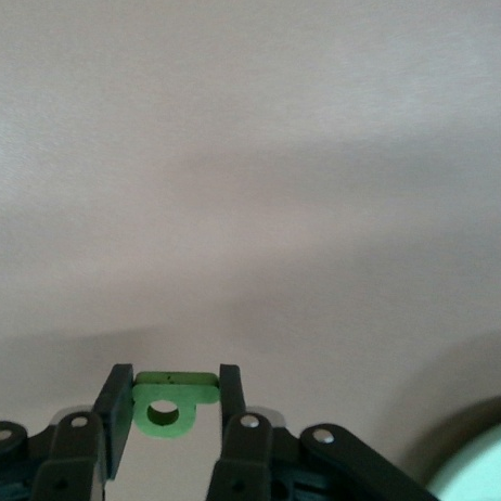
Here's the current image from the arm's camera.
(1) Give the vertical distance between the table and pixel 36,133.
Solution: 0.0 centimetres
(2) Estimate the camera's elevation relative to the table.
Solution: 21.7 centimetres
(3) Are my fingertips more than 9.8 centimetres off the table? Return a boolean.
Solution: false
